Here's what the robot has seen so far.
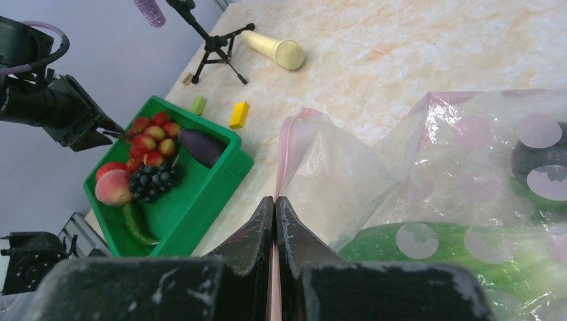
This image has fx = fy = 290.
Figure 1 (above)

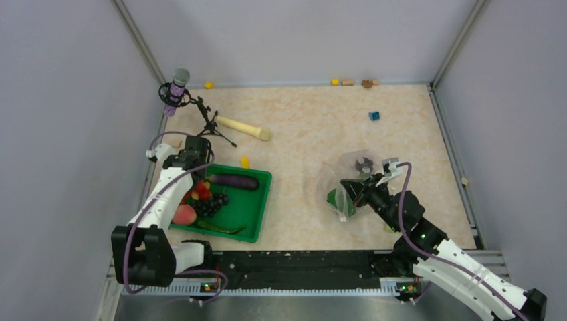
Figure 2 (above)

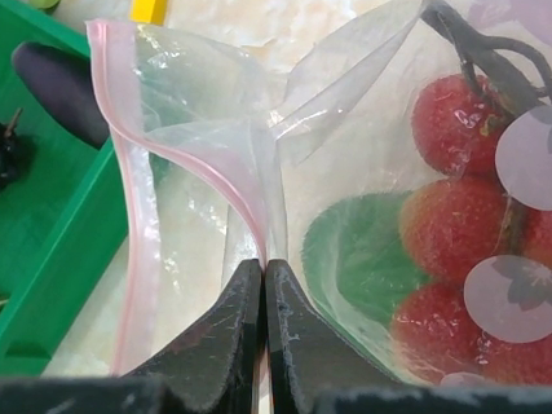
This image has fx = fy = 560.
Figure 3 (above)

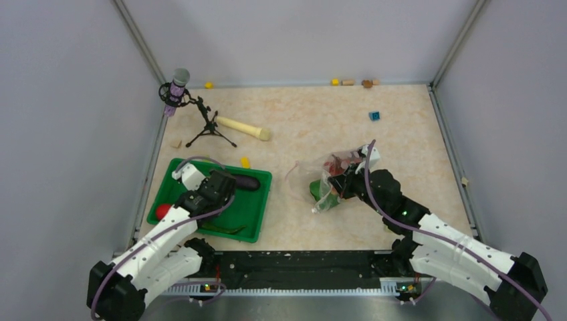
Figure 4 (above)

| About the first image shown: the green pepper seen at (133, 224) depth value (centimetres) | 49.2 |
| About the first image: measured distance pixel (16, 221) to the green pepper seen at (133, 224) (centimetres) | 36.4 |
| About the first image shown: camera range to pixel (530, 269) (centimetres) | 20.0 |
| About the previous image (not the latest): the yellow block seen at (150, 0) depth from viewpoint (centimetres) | 43.0 |
